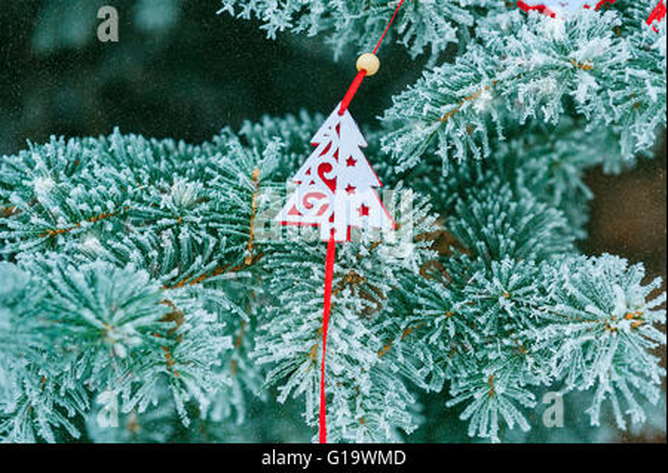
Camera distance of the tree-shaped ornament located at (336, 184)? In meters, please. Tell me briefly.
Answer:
The camera is 0.307m from the tree-shaped ornament located at (336, 184).
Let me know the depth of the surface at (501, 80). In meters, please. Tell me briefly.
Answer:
0.298m from the camera.
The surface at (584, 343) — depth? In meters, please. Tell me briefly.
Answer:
Close to 0.286m.
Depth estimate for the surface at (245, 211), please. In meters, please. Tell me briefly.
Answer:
The camera is 0.315m from the surface at (245, 211).
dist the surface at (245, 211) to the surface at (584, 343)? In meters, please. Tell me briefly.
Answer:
~0.148m
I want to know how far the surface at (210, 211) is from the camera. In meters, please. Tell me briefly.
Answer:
Somewhere near 0.316m.
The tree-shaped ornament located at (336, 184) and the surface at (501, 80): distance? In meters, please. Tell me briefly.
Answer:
0.079m
